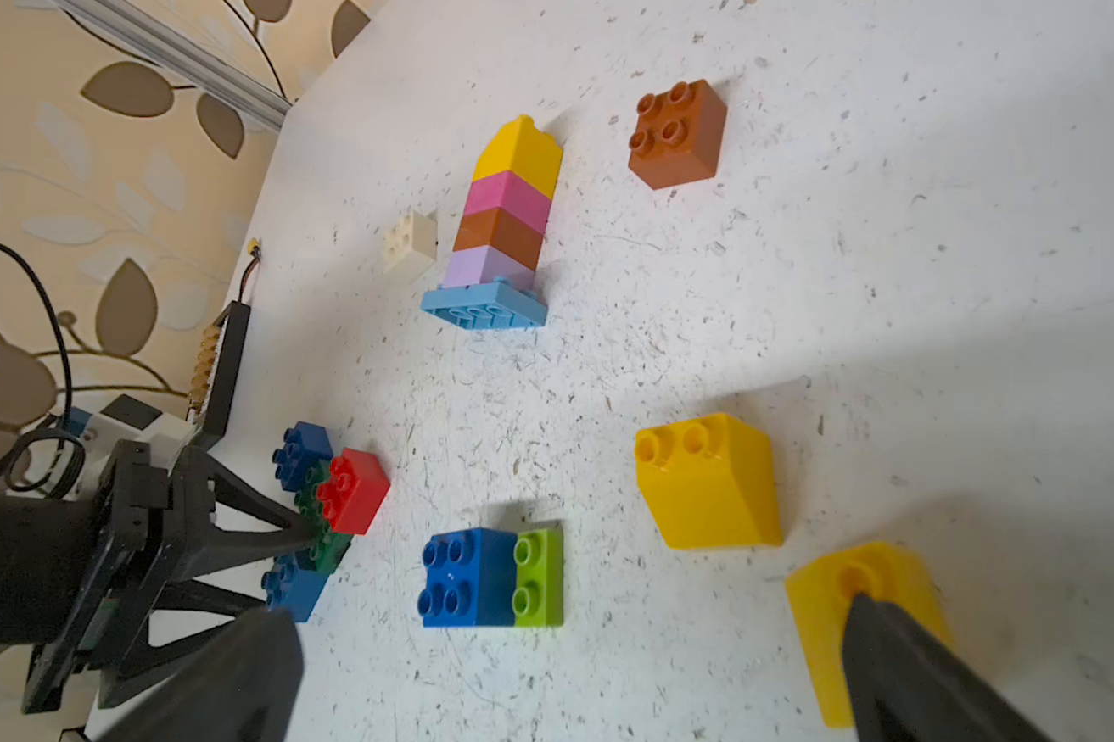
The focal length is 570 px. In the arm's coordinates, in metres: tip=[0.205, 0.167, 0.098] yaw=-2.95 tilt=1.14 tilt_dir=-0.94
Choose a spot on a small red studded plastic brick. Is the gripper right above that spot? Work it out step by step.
Small red studded plastic brick: pixel (356, 489)
Spot straight below the gripper: (801, 652)
Error right in the picture ≈ -0.221 m
Error up in the picture ≈ 0.072 m
Picture right, in the arm's axes = (cos(yaw), sin(yaw)) = (cos(-2.95), sin(-2.95)) = (-0.982, -0.190)
Picture up, in the arm's axes = (-sin(yaw), cos(yaw)) = (0.190, -0.982)
Move = error right × picture right + error up × picture up = -0.221 × (-0.982, -0.190) + 0.072 × (0.190, -0.982) = (0.231, -0.029) m
New position = tip + move = (0.205, 0.167) + (0.231, -0.029) = (0.436, 0.138) m
Length of the move = √(0.231² + (-0.029)²) = 0.233 m
Lined up (within 0.02 m)? 0.233 ≥ 0.02, so no
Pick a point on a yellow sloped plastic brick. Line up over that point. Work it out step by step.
Yellow sloped plastic brick: pixel (708, 489)
Spot straight below the gripper: (801, 652)
Error right in the picture ≈ -0.008 m
Error up in the picture ≈ 0.037 m
Picture right, in the arm's axes = (cos(yaw), sin(yaw)) = (cos(-2.95), sin(-2.95)) = (-0.982, -0.190)
Picture up, in the arm's axes = (-sin(yaw), cos(yaw)) = (0.190, -0.982)
Move = error right × picture right + error up × picture up = -0.008 × (-0.982, -0.190) + 0.037 × (0.190, -0.982) = (0.015, -0.035) m
New position = tip + move = (0.205, 0.167) + (0.015, -0.035) = (0.220, 0.132) m
Length of the move = √(0.015² + (-0.035)²) = 0.038 m
Lined up to begin with (within 0.02 m)? 0.038 ≥ 0.02, so no
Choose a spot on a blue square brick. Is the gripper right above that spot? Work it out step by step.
Blue square brick: pixel (470, 563)
Spot straight below the gripper: (801, 652)
Error right in the picture ≈ -0.110 m
Error up in the picture ≈ 0.027 m
Picture right, in the arm's axes = (cos(yaw), sin(yaw)) = (cos(-2.95), sin(-2.95)) = (-0.982, -0.190)
Picture up, in the arm's axes = (-sin(yaw), cos(yaw)) = (0.190, -0.982)
Move = error right × picture right + error up × picture up = -0.110 × (-0.982, -0.190) + 0.027 × (0.190, -0.982) = (0.113, -0.006) m
New position = tip + move = (0.205, 0.167) + (0.113, -0.006) = (0.318, 0.161) m
Length of the move = √(0.113² + (-0.006)²) = 0.113 m
Lined up (within 0.02 m)? 0.113 ≥ 0.02, so no
